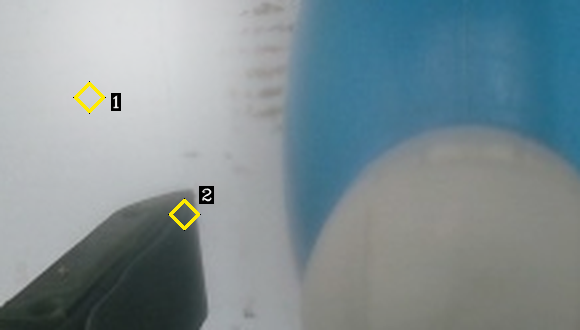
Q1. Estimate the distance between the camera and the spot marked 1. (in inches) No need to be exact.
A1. 14

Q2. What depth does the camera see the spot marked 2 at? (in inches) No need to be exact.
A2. 5

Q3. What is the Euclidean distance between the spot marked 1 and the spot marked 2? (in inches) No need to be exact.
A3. 11

